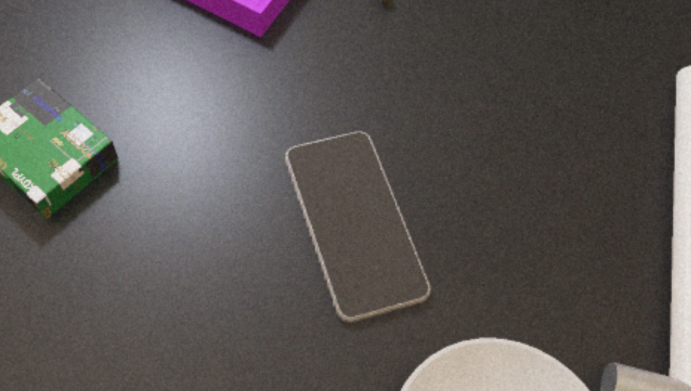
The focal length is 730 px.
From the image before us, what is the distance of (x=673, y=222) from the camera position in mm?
574

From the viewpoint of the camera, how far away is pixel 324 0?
25.68 inches

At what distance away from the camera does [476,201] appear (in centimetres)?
57.5

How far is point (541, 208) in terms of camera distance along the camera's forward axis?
0.578m

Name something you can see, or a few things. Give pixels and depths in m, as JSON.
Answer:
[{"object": "phone", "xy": [355, 226], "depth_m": 0.545}, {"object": "box", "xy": [42, 147], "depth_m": 0.524}]

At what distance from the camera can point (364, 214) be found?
0.550 meters
